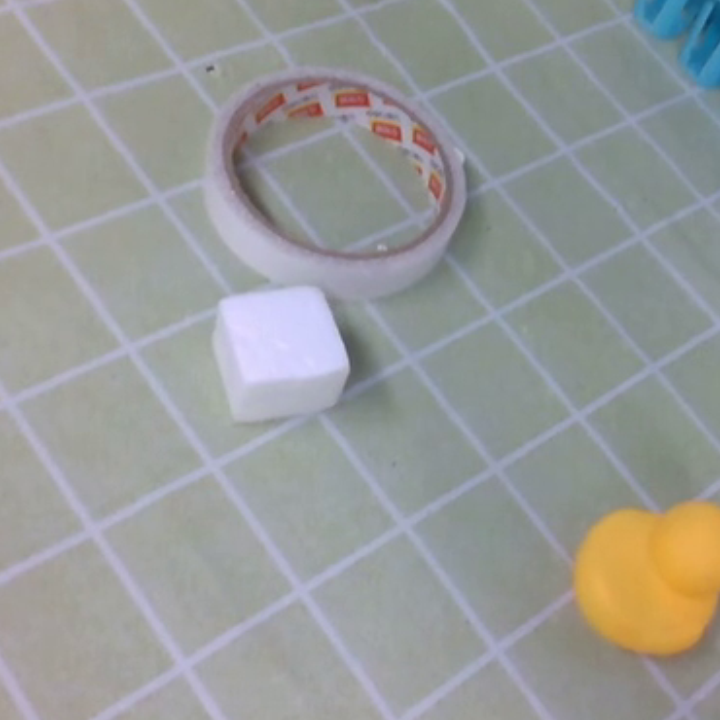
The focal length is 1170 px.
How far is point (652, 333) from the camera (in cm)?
45.3
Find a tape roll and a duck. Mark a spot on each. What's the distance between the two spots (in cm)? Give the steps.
Tape roll: at (304, 94), depth ≈ 44.7 cm
Duck: at (654, 573), depth ≈ 36.6 cm
Gap in the image plane ≈ 20.5 cm
Depth gap = 44.7 - 36.6 = 8.1 cm
Total distance = sqrt(gap in the image plane^2 + depth gap^2) = sqrt(20.5^2 + 8.1^2) = 22.0 cm
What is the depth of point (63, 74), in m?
0.43
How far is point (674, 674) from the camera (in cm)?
37.9
